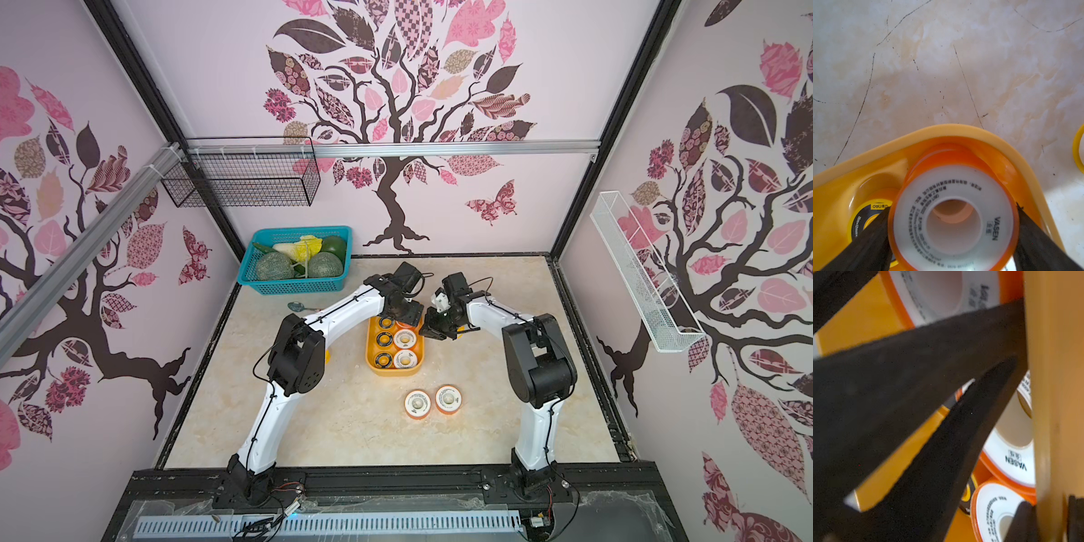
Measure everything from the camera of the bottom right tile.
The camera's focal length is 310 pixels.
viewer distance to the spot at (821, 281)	0.142 metres
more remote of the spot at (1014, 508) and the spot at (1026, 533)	The spot at (1014, 508)
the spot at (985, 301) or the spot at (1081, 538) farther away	The spot at (985, 301)
